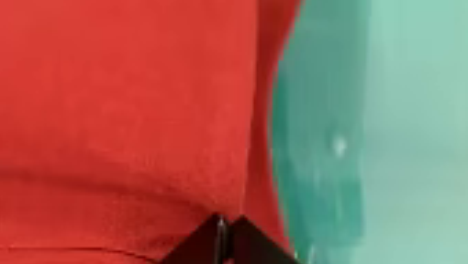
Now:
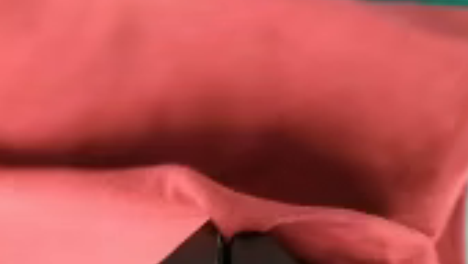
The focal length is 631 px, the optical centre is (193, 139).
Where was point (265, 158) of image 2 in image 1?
out of view
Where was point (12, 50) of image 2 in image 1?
out of view
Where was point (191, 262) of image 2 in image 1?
on the gripper
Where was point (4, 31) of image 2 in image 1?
out of view
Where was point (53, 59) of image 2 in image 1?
out of view
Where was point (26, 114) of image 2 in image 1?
out of view
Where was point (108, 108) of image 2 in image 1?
out of view
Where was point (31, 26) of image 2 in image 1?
out of view
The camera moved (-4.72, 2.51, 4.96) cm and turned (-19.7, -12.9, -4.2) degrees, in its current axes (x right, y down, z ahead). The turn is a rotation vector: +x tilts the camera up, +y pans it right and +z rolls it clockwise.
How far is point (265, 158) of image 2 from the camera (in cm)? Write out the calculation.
Same point in image 1: out of view, so can't triangulate
Depth by eye ≈ 23.1 cm
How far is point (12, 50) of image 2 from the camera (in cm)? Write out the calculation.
Same point in image 1: out of view, so can't triangulate
Depth by eye ≈ 24.9 cm
